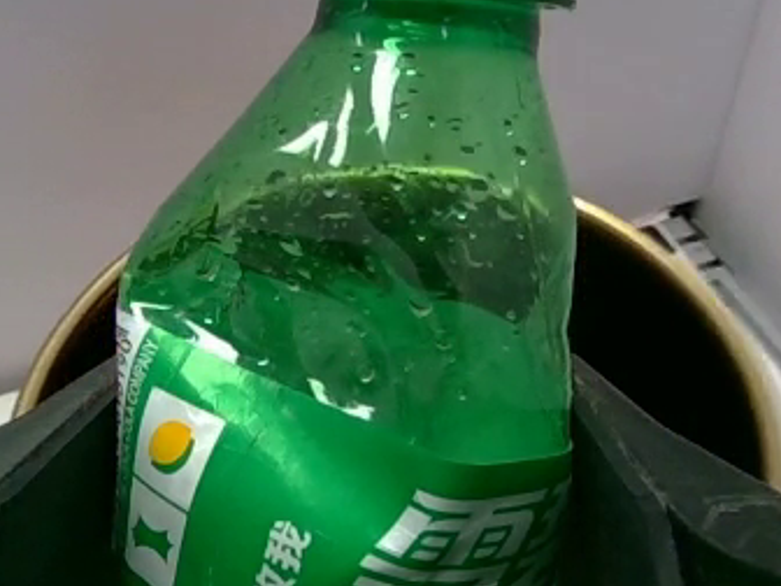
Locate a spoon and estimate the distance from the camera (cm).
No spoon in this image.
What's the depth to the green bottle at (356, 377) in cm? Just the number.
9.6
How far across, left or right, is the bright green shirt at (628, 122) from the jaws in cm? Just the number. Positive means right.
Can't see any bright green shirt.
